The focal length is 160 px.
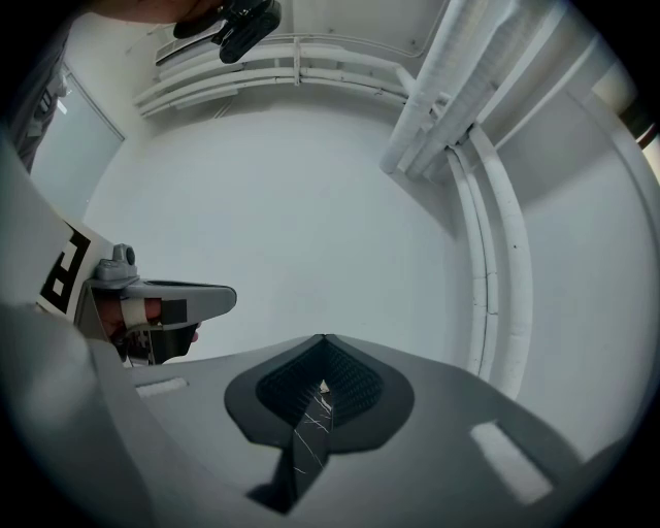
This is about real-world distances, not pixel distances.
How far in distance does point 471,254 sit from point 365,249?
49.8cm

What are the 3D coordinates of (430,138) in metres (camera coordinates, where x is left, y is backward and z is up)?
(-0.554, -0.634, 0.680)

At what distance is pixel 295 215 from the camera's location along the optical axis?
777 mm

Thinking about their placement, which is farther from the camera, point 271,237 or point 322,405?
point 271,237

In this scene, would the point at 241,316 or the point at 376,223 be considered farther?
the point at 376,223

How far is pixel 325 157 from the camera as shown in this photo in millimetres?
881

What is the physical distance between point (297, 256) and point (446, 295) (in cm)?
86.6

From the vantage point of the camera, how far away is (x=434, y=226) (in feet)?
2.835

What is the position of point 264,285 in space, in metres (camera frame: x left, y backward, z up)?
(0.306, -0.691, -0.109)

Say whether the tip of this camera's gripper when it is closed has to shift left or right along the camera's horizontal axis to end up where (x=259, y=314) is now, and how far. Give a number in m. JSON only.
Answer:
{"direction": "left", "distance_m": 0.319}

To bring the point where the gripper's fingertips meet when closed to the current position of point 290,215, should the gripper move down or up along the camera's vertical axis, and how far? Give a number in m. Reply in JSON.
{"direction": "up", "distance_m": 0.296}

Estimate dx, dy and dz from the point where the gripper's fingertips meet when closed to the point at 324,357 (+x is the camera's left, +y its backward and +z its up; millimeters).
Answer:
(-3, 9, -13)

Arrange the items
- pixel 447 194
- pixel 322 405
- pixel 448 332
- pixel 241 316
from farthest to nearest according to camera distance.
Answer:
pixel 447 194 > pixel 448 332 > pixel 241 316 > pixel 322 405

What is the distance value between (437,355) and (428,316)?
250 mm

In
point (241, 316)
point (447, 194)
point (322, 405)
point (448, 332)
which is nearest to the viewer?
point (322, 405)

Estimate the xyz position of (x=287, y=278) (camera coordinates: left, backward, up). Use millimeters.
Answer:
(200, -710, -80)

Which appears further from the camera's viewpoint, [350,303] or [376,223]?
[376,223]

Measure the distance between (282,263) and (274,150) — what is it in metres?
0.765

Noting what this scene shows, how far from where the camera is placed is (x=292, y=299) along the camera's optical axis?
0.695m

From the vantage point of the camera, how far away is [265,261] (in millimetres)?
713

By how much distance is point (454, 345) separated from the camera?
718 millimetres

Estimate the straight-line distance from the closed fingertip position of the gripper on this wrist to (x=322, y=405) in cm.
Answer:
61.8

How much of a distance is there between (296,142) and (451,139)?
36.67 inches

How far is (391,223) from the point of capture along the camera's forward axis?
0.830 meters

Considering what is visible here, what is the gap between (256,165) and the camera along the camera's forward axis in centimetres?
82.1

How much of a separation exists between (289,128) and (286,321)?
128.3 cm

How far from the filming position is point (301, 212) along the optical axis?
783mm
